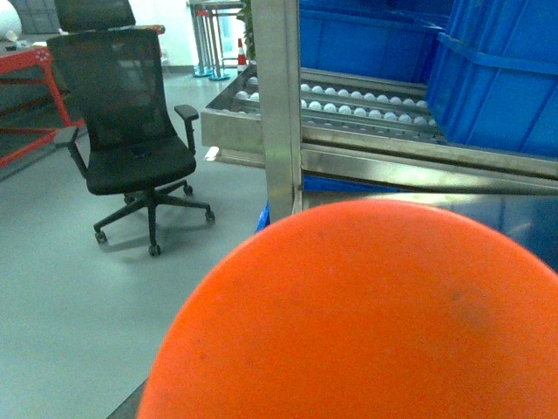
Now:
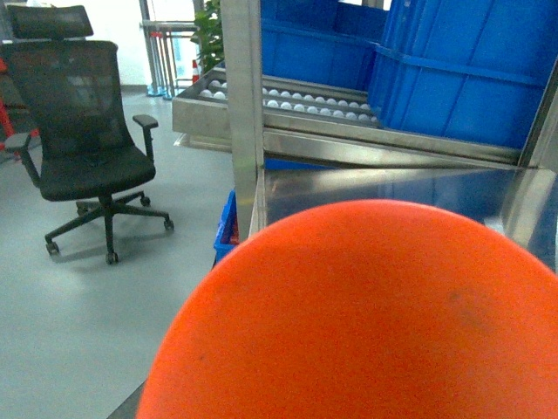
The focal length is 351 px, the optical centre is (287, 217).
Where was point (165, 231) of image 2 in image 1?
[206, 223]
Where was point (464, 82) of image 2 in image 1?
[555, 85]
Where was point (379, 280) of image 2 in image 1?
moved
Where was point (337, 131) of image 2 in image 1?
[388, 147]
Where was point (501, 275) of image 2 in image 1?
moved
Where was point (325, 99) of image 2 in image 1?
[376, 96]
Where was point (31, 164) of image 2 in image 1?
[79, 156]
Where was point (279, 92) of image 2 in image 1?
[323, 89]
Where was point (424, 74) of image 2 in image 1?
[501, 77]
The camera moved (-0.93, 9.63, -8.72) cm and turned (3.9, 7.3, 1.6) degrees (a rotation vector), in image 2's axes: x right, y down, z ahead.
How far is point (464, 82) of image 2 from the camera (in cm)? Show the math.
Match in image 1: (555, 85)
Lens distortion: small
With the camera's turn undone = (555, 85) rotated by (-3.9, -7.3, -1.6) degrees = (482, 115)
Shift in y = 115 - 82 = 33 px
Pixels from centre = 115 - 217 = -102 px
Depth = (focal length * move down - pixels from centre * move ahead) / shift = (351 * 9.63 - (-102) * (-8.72)) / 33 = (3380.13 - 889.44) / 33 = 2490.69 / 33 = 75.5 cm
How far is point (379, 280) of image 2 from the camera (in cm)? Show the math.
Match in image 1: it moved, so can't triangulate
Estimated depth ~ 7.7 cm
